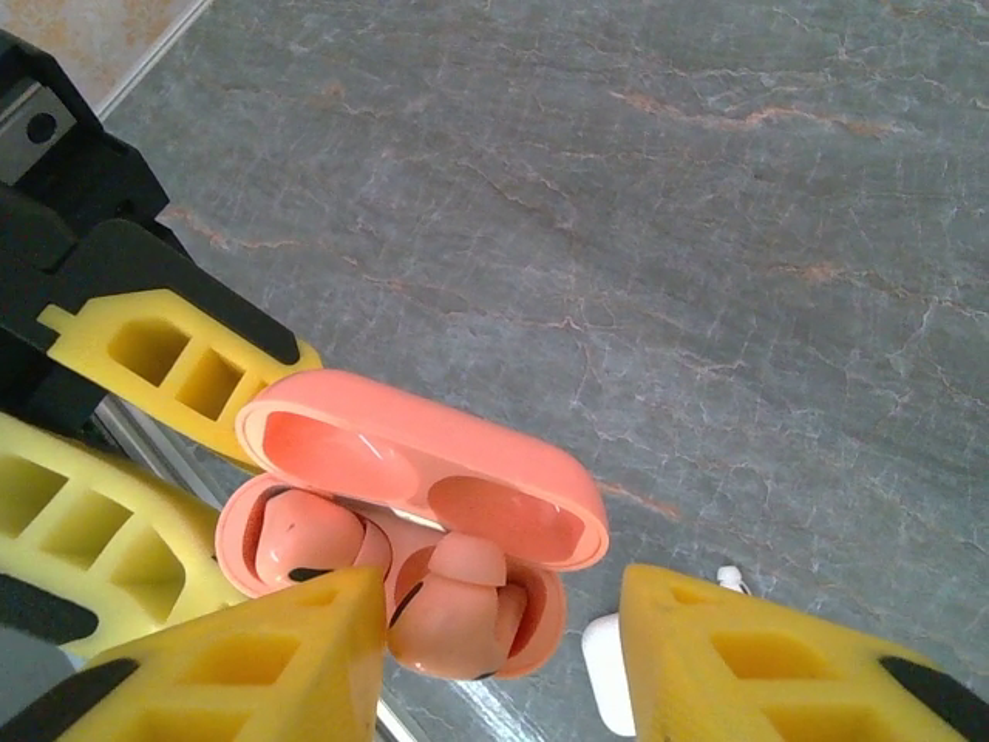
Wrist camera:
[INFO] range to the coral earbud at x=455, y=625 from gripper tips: 0.9 centimetres
